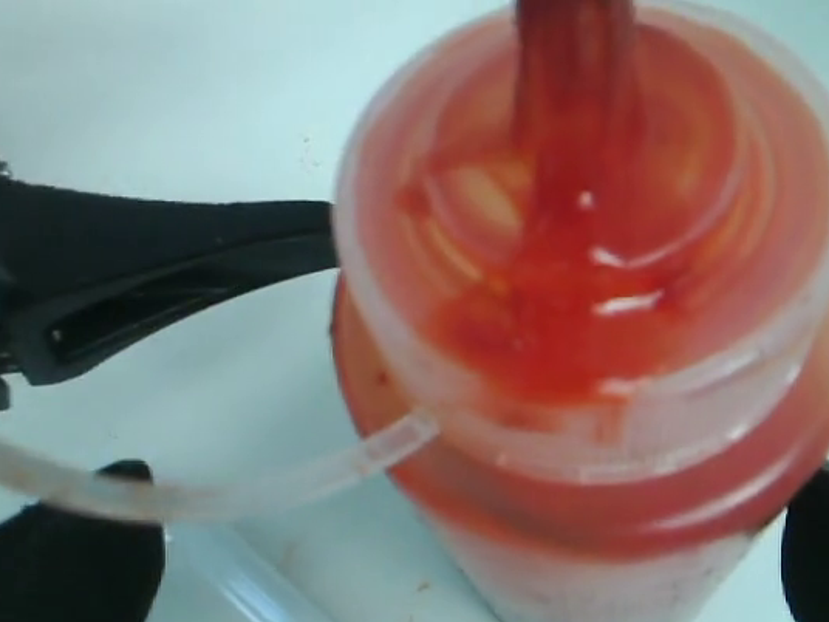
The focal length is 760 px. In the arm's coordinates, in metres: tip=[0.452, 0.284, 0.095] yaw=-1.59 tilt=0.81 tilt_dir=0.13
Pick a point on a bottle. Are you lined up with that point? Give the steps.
Bottle: pixel (613, 464)
Spot straight below the gripper: (469, 555)
Error right in the picture ~ 0.020 m
Error up in the picture ~ 0.002 m
Picture right, in the arm's axes = (cos(yaw), sin(yaw)) = (cos(-1.59), sin(-1.59)) = (-0.019, -1.000)
Picture up, in the arm's axes = (-sin(yaw), cos(yaw)) = (1.000, -0.019)
Move = error right * picture right + error up * picture up = 0.020 * (-0.019, -1.000) + 0.002 * (1.000, -0.019) = (0.002, -0.020) m
Goal = tip + move = (0.452, 0.284) + (0.002, -0.020) = (0.454, 0.264) m
Length of the move = sqrt(0.002**2 + (-0.020)**2) = 0.02010 m
Lined up (within 0.02 m)? 0.02010 >= 0.02, so no
